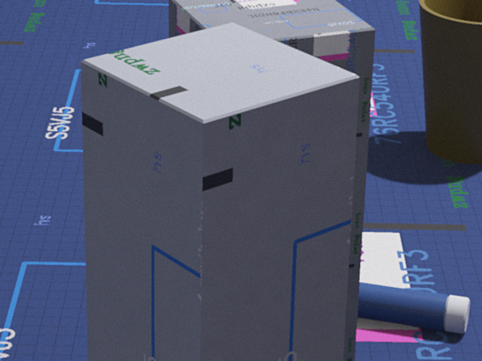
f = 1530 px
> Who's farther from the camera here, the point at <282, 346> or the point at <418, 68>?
point at <418, 68>
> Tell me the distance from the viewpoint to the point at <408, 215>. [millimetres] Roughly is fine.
885
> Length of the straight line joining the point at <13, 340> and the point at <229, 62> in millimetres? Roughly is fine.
267
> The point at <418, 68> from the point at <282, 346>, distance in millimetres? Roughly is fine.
581
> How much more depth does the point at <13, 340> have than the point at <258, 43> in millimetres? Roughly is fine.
196
